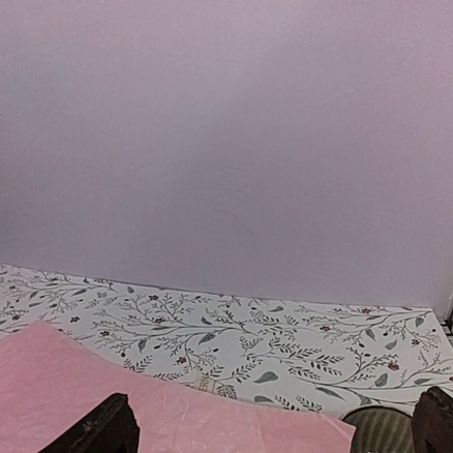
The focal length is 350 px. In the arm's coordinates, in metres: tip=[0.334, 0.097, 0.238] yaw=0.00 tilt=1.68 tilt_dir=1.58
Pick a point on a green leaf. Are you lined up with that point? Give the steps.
Green leaf: at (267, 375)
Going straight down, the gripper lands: below the image
Gap right in the image ~ -0.003 m
Gap up in the image ~ 0.271 m
Image right, in the arm's axes = (cos(yaw), sin(yaw)) = (cos(0.00), sin(0.00)) = (1.000, 0.000)
Image up, in the arm's axes = (-sin(yaw), cos(yaw)) = (0.000, 1.000)
Move = gap right * image right + gap up * image up = -0.003 * (1.000, 0.000) + 0.271 * (0.000, 1.000) = (-0.003, 0.271) m
Goal = tip + move = (0.334, 0.097) + (-0.003, 0.271) = (0.331, 0.368) m
Distance to move = sqrt((-0.003)**2 + 0.271**2) = 0.271 m
Lined up (within 0.02 m)? 0.271 >= 0.02, so no
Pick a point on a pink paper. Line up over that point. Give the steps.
Pink paper: at (14, 396)
Going straight down, the gripper lands: below the image
Gap right in the image ~ -0.317 m
Gap up in the image ~ 0.171 m
Image right, in the arm's axes = (cos(yaw), sin(yaw)) = (cos(0.00), sin(0.00)) = (1.000, 0.000)
Image up, in the arm's axes = (-sin(yaw), cos(yaw)) = (0.000, 1.000)
Move = gap right * image right + gap up * image up = -0.317 * (1.000, 0.000) + 0.171 * (0.000, 1.000) = (-0.317, 0.171) m
Goal = tip + move = (0.334, 0.097) + (-0.317, 0.171) = (0.017, 0.268) m
Distance to move = sqrt((-0.317)**2 + 0.171**2) = 0.360 m
Lined up before moving (within 0.02 m)? 0.360 >= 0.02, so no
